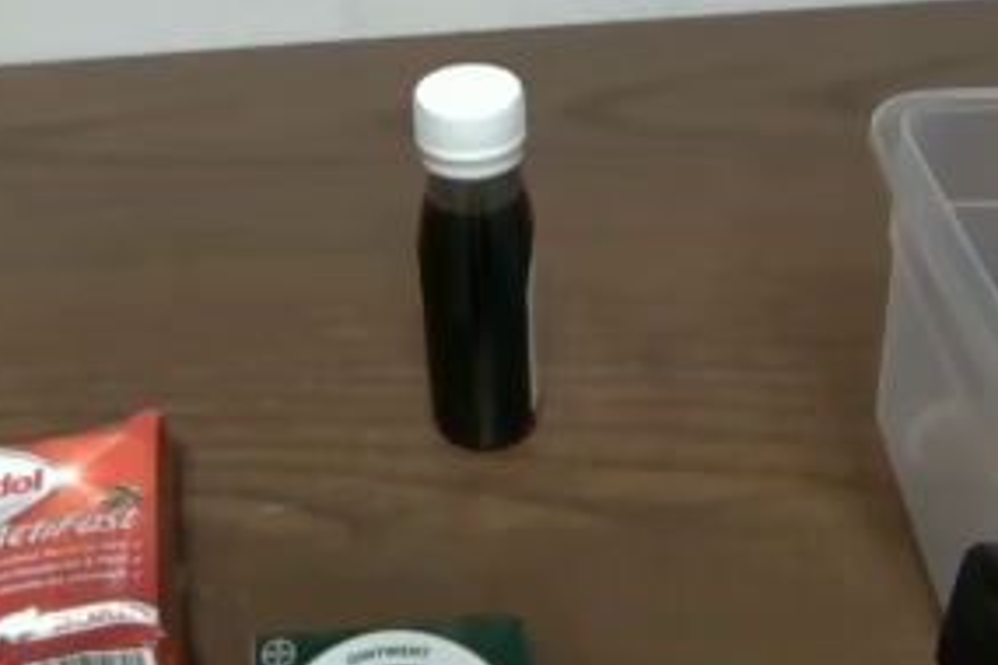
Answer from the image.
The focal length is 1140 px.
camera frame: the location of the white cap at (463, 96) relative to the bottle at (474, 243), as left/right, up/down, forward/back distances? left 0.1 inches, then up 1.6 inches, then back 0.4 inches
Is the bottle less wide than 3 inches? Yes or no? yes
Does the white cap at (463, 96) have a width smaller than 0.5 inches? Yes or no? no
